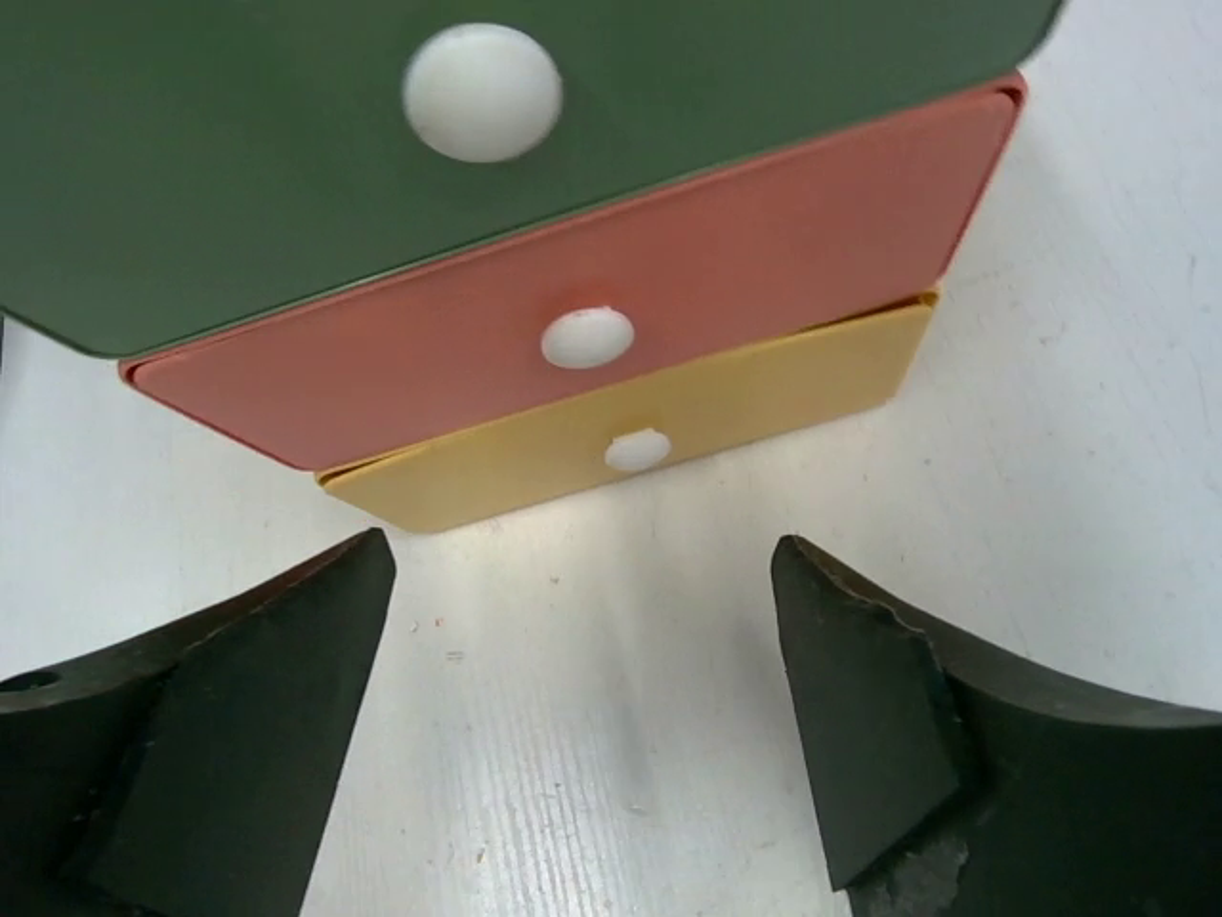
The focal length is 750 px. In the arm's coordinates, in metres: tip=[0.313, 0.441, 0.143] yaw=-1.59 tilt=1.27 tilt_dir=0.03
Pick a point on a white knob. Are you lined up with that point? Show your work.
White knob: pixel (482, 85)
Spot straight below the gripper: (649, 642)
Gap right in the image ≈ 0.001 m
Gap up in the image ≈ 0.044 m
Image right, in the arm's axes = (cos(yaw), sin(yaw)) = (cos(-1.59), sin(-1.59)) = (-0.019, -1.000)
Image up, in the arm's axes = (-sin(yaw), cos(yaw)) = (1.000, -0.019)
Move = gap right · image right + gap up · image up = 0.001 · (-0.019, -1.000) + 0.044 · (1.000, -0.019) = (0.044, -0.002) m
New position = tip + move = (0.313, 0.441) + (0.044, -0.002) = (0.357, 0.439) m
Distance to move = √(0.044² + (-0.002)²) = 0.044 m
Lined up (within 0.02 m)? 0.044 ≥ 0.02, so no
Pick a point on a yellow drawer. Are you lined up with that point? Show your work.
Yellow drawer: pixel (663, 419)
Spot straight below the gripper: (649, 642)
Gap right in the image ≈ 0.011 m
Gap up in the image ≈ 0.061 m
Image right, in the arm's axes = (cos(yaw), sin(yaw)) = (cos(-1.59), sin(-1.59)) = (-0.019, -1.000)
Image up, in the arm's axes = (-sin(yaw), cos(yaw)) = (1.000, -0.019)
Move = gap right · image right + gap up · image up = 0.011 · (-0.019, -1.000) + 0.061 · (1.000, -0.019) = (0.061, -0.012) m
New position = tip + move = (0.313, 0.441) + (0.061, -0.012) = (0.374, 0.429) m
Distance to move = √(0.061² + (-0.012)²) = 0.062 m
Lined up (within 0.02 m)? 0.062 ≥ 0.02, so no
